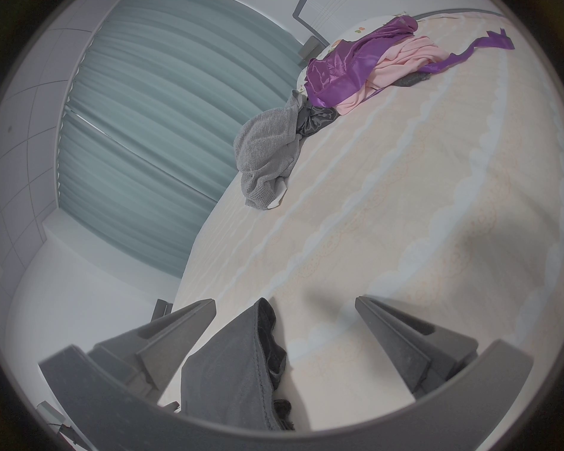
[request] Which one's further back, pixel <145, 185> or pixel <154, 277>?
[reply] Pixel <154, 277>.
[request] whether pixel <226, 216> is farther from the viewer than pixel <316, 117>
[reply] Yes.
[request] Is pixel <256, 156> further back in the scene than pixel <366, 268>?
[reply] Yes.
[request] Give the depth of pixel <283, 111> relative to the camera.
[reply] ~288 millimetres.
